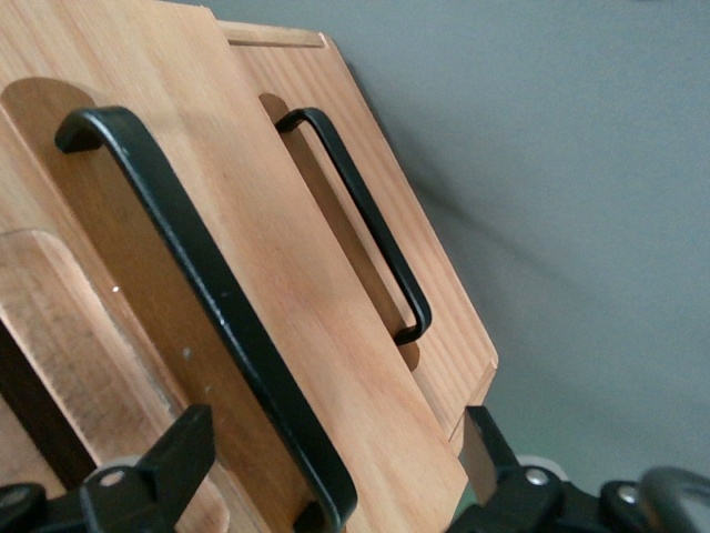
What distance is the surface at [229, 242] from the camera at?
I'd estimate 183 millimetres.
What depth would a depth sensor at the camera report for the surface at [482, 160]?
About 350 millimetres.
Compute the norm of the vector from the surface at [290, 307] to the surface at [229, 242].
roughly 40 millimetres
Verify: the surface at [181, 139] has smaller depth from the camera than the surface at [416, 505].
yep
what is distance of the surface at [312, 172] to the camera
Roughly 282 millimetres.
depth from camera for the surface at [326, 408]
Maybe 196 millimetres.
